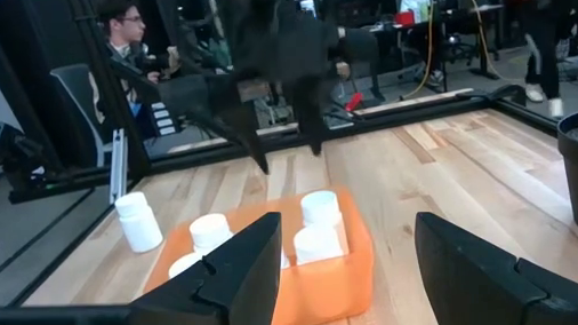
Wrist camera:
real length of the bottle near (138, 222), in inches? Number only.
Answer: 3.0
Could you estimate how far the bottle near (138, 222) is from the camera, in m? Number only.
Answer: 0.466
